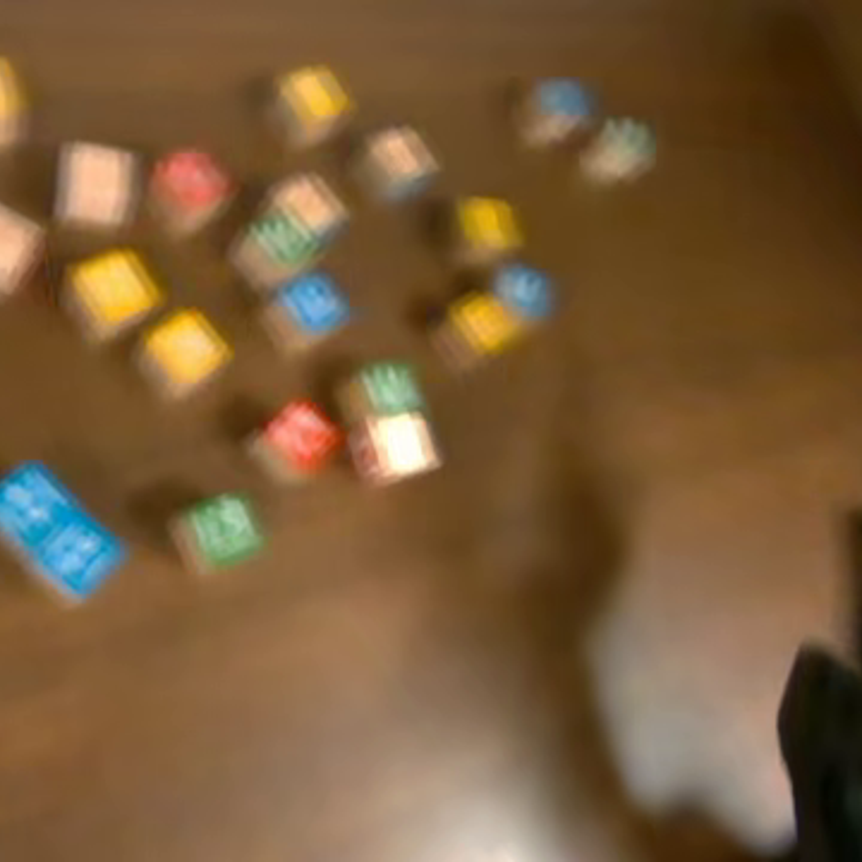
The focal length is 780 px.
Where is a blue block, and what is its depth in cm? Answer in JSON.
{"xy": [32, 513], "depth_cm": 35.6}
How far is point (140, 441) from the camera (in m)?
0.417
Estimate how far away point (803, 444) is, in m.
0.642
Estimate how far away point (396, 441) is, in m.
0.446
